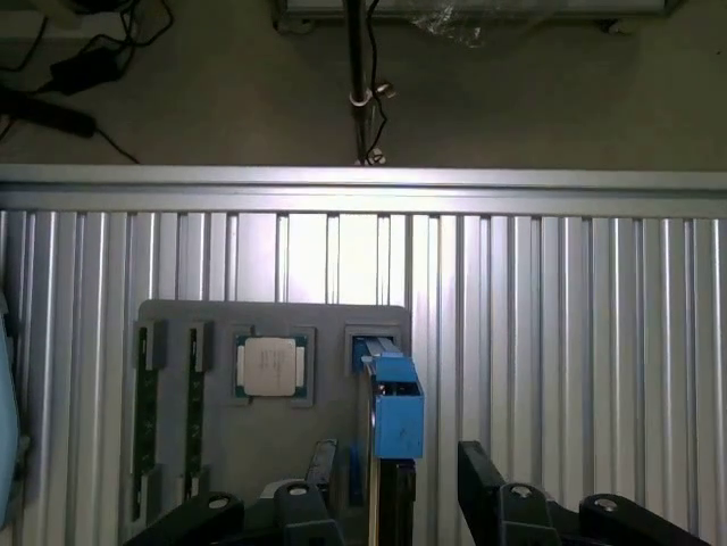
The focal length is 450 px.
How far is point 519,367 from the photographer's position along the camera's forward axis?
0.34 meters

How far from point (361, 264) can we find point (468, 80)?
1.02 meters

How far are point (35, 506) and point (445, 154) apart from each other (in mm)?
1073

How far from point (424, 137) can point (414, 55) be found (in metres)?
0.23

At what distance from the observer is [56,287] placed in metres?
0.35

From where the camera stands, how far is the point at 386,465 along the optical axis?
0.19 m

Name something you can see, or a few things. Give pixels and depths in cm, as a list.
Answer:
- disk (397, 415): 18.3 cm
- small square processor chip (273, 366): 32.2 cm

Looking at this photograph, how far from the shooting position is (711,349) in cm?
34.6

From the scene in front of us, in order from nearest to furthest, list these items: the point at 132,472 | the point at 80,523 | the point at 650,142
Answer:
the point at 132,472 < the point at 80,523 < the point at 650,142

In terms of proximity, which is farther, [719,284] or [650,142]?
[650,142]

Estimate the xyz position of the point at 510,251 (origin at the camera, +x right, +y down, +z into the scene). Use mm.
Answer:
(116, -21, 349)

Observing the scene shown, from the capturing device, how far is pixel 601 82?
1190 millimetres

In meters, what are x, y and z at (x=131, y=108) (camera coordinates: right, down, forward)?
(-0.620, -0.454, 1.186)

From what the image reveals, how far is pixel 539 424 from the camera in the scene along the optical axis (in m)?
0.34

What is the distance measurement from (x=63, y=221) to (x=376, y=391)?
305mm

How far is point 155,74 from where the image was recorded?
3.908 ft

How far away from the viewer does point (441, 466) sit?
34.0 cm

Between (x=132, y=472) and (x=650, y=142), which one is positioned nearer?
(x=132, y=472)
